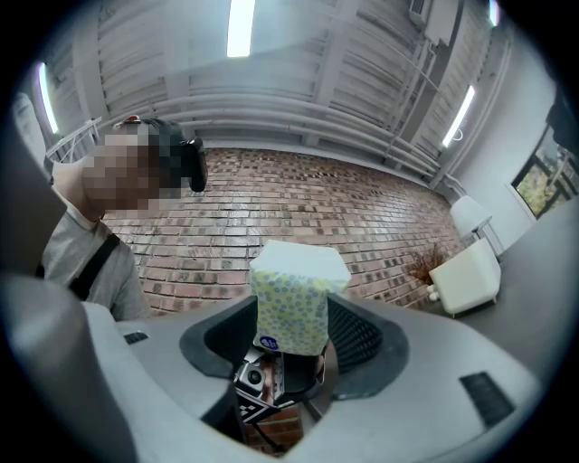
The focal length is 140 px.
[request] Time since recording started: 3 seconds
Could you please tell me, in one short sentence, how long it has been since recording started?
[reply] It has been 3 seconds since recording started.
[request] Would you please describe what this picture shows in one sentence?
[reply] A gripper with dark pads holds a patterned, box-shaped item in a room with a brick wall and a white ceiling, while a person wearing a grey top and a head-mounted device stands on the left.
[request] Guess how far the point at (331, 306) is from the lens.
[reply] 99 mm
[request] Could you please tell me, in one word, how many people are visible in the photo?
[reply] One
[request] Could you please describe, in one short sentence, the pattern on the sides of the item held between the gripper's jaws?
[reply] It has a small yellow and blue floral-looking print on a pale background.
